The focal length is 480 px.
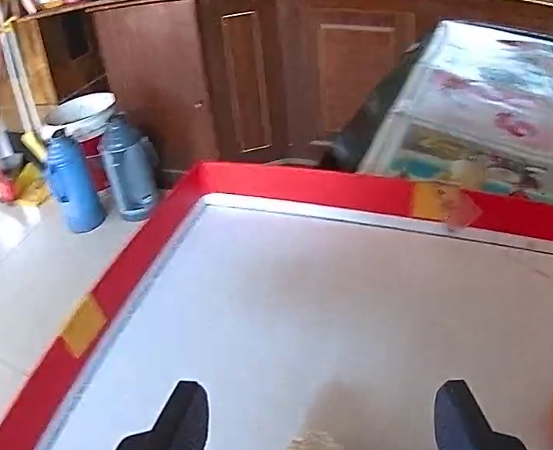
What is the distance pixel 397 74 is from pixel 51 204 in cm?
164.7

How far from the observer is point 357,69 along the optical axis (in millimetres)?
1352

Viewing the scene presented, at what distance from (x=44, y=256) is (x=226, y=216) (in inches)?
57.64

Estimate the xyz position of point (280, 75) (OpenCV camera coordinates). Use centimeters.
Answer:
(0.7, -46.6, 146.0)

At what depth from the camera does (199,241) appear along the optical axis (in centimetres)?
25.1

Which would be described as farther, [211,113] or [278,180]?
[211,113]

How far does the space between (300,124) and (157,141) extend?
492 mm

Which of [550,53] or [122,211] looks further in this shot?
[122,211]

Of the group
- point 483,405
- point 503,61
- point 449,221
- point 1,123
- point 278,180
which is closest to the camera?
point 483,405

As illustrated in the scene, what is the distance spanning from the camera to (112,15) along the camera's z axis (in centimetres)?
135.4

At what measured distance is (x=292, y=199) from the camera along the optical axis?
0.26m

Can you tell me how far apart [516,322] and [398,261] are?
2.54 inches

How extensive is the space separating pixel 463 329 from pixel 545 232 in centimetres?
7.8

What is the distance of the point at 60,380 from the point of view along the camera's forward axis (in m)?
0.17

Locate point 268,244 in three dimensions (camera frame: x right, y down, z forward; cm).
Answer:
(-0.4, 1.0, 24.5)

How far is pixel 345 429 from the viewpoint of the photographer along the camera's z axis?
15.9 centimetres

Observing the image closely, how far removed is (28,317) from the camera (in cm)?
128.5

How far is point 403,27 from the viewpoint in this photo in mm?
1224

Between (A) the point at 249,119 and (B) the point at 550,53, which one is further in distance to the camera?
(A) the point at 249,119

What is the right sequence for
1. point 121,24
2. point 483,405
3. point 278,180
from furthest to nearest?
point 121,24 → point 278,180 → point 483,405

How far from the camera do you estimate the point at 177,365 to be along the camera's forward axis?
19.0cm

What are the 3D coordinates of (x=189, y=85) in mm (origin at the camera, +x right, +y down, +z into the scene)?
(-269, -425, 1421)

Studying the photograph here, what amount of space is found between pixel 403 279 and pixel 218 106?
4.351 feet
